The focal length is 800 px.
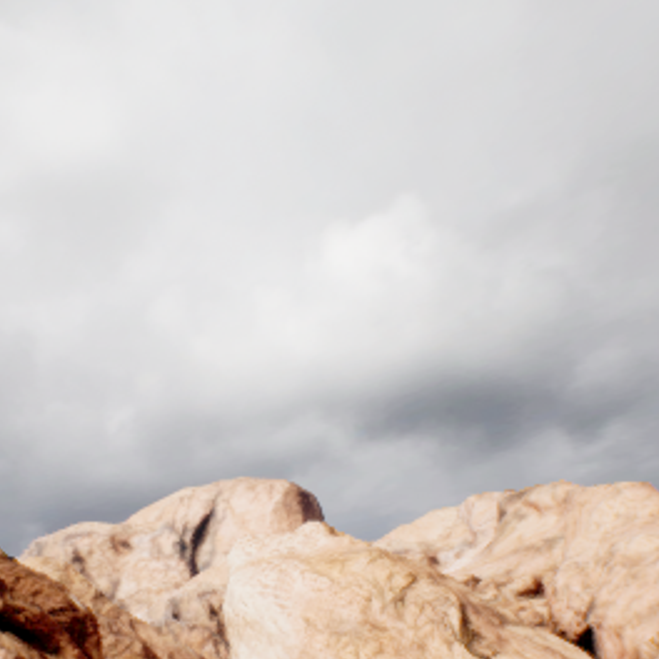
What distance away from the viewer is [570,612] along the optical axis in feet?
235

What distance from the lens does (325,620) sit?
3805cm

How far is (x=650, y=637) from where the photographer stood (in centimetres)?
6098

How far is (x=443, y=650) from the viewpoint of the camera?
118 ft

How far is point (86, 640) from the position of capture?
159 ft

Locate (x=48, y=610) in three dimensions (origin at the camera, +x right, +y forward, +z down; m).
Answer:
(-18.17, 47.41, 18.27)

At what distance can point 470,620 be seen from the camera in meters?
37.7

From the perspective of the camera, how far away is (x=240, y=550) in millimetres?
47919

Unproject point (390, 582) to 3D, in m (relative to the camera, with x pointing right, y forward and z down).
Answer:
(2.95, 38.19, 12.71)

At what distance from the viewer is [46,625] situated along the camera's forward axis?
4387cm

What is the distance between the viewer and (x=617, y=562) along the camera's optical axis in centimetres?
6974
